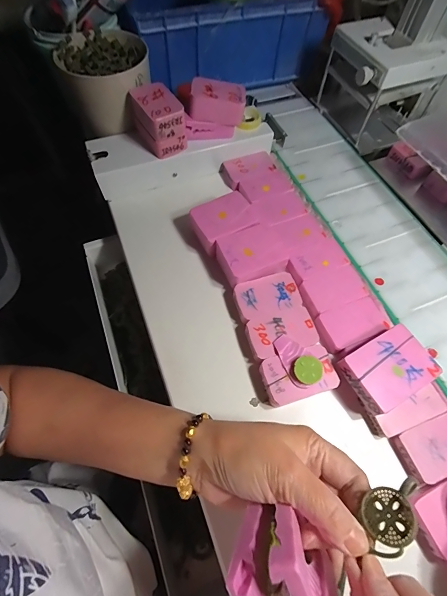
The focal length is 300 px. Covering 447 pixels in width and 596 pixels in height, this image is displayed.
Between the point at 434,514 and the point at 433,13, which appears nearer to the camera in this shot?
the point at 434,514

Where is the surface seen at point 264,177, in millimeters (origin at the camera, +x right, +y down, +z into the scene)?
(57, -170, 427)

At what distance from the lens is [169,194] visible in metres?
0.454

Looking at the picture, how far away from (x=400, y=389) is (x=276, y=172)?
12.64 inches

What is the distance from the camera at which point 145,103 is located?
1.219ft

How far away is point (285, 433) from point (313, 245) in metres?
0.234

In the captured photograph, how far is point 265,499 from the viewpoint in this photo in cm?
19.1

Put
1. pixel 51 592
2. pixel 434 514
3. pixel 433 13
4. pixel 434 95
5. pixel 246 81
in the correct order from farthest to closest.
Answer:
pixel 246 81
pixel 434 95
pixel 433 13
pixel 434 514
pixel 51 592

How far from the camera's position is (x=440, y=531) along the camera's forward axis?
24.6cm

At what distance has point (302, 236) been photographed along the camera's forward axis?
0.378m

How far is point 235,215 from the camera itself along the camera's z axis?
0.370 meters

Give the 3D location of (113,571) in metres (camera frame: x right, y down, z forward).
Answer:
(-0.089, 0.222, 0.246)

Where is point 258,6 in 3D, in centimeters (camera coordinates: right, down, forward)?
(5.3, -43.6, 45.2)

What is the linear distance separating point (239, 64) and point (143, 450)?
1.969 feet

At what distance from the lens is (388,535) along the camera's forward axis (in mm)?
175

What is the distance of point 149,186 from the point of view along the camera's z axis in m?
0.435

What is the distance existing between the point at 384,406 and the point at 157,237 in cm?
32.8

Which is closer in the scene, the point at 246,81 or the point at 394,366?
the point at 394,366

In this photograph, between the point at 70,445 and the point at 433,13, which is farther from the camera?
the point at 433,13

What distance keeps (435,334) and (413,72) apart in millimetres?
348

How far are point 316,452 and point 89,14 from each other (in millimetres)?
563

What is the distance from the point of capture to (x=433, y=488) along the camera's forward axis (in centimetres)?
26.2

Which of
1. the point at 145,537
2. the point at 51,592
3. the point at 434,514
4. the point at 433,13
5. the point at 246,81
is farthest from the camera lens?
the point at 246,81
